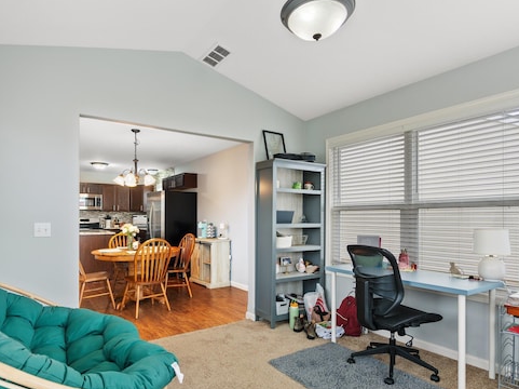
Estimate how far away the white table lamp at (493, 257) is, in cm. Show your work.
Edges: (492, 228), (492, 280)
Physical span ≈ 37.5 cm
Span in the image = 280 - 228 = 52 px
Focal length ≈ 330 px
Depth = focal length × physical span / span in the image = 330 × 37.5 / 52 = 238.0 cm
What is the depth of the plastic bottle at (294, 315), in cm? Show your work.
Edges: (294, 301), (294, 330)
Physical span ≈ 31.6 cm
Span in the image = 330 - 301 = 29 px
Depth = focal length × physical span / span in the image = 330 × 31.6 / 29 = 359.6 cm
